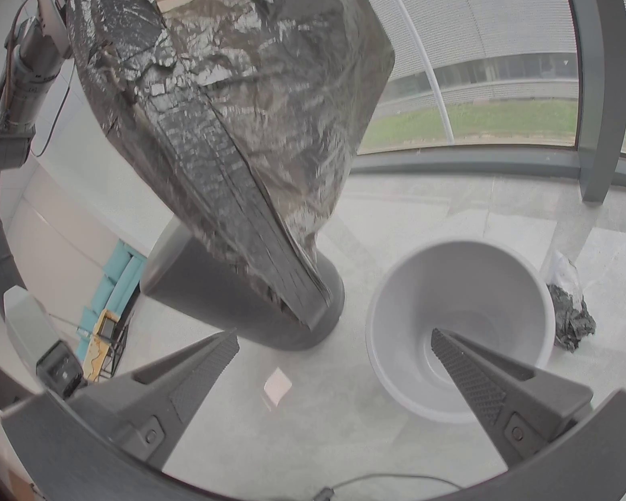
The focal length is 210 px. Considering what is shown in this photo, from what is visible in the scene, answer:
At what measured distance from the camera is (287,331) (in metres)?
0.432

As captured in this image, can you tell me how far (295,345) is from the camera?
49.0cm

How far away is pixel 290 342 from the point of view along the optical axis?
0.472 meters

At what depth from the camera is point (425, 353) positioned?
34.4 centimetres

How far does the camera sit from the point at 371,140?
2.307 ft
